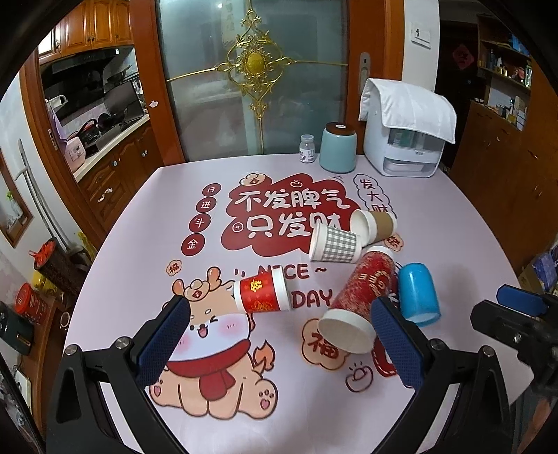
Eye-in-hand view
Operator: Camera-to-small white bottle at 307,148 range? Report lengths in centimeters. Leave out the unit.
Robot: 63.0
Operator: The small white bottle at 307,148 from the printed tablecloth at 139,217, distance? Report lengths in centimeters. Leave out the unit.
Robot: 55.1
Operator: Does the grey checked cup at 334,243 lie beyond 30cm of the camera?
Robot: Yes.
